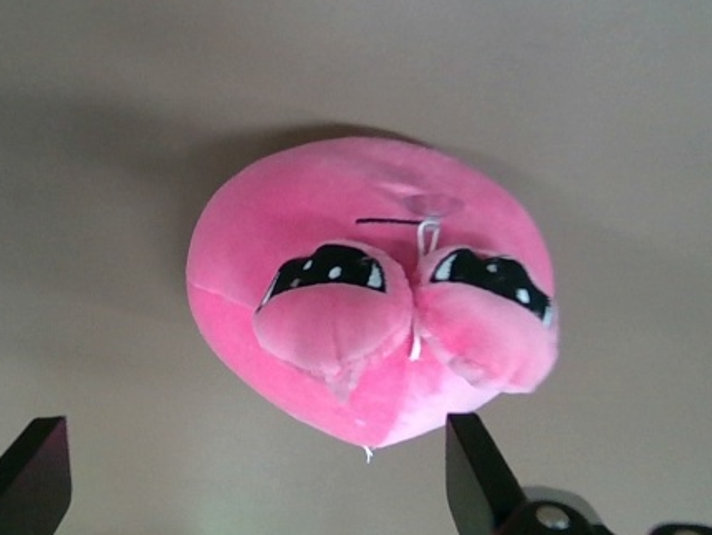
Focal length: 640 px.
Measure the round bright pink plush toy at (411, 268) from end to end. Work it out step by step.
Actual size ≈ 17.2 cm
Edge pixels: (211, 346), (532, 222)
Size in the image = √((532 - 211)² + (346 - 222)²) = 344 px
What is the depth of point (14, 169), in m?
0.382
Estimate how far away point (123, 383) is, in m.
0.447
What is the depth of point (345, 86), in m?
0.361
